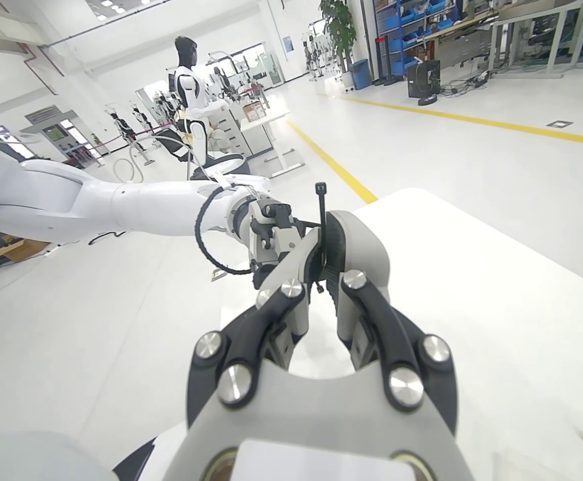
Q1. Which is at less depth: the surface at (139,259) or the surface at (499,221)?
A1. surface at (499,221)

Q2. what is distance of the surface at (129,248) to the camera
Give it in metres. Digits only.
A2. 2.84

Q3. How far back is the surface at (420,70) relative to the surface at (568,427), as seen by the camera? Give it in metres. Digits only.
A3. 2.49

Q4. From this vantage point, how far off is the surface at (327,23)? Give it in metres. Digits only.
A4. 4.15

